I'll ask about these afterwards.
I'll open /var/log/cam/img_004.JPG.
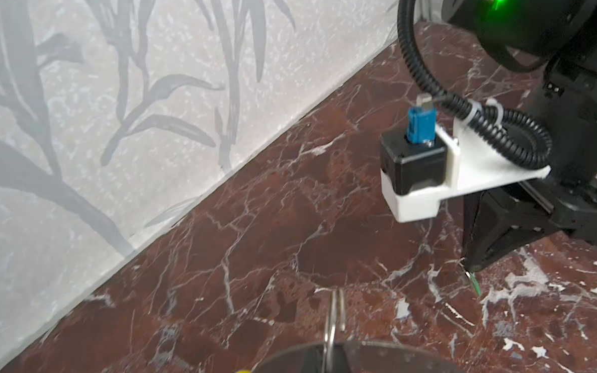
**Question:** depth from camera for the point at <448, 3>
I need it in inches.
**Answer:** 7 inches.

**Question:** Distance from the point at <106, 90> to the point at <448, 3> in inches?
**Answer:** 18 inches.

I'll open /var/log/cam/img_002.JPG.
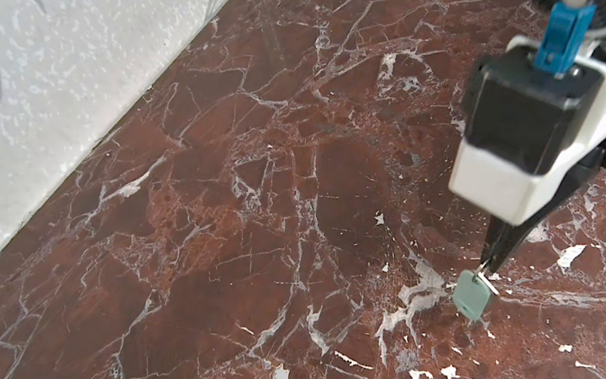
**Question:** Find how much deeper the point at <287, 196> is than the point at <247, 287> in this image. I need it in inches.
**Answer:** 2 inches.

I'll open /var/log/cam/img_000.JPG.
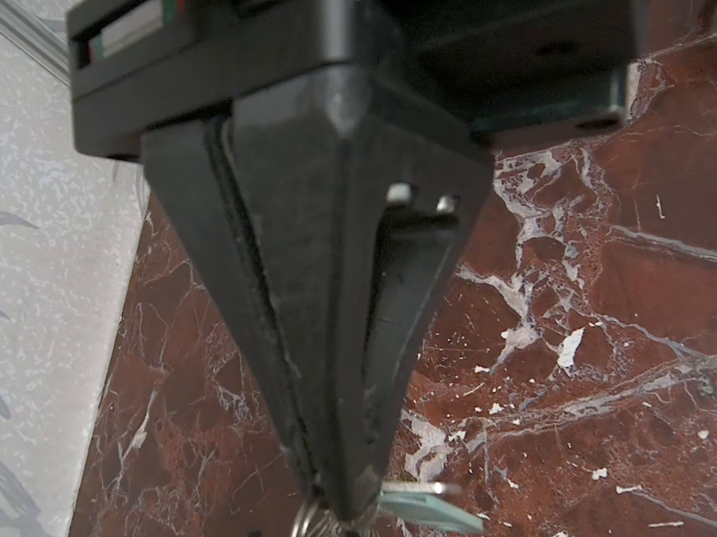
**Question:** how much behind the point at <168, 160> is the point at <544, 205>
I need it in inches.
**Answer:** 12 inches.

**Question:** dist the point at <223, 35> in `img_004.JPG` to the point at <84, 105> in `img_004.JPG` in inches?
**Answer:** 9 inches.

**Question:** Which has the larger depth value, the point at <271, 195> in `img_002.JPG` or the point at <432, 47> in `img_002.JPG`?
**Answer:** The point at <432, 47> in `img_002.JPG`.

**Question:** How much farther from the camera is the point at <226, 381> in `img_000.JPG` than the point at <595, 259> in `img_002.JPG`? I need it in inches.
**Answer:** 7 inches.

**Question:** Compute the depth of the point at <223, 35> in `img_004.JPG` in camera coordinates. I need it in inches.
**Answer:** 22 inches.

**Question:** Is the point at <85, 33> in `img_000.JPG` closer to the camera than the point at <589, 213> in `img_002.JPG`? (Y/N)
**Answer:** Y.

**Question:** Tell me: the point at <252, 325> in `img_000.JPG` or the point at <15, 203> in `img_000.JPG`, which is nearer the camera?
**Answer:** The point at <252, 325> in `img_000.JPG`.

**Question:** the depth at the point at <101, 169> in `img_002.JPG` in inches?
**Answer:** 21 inches.

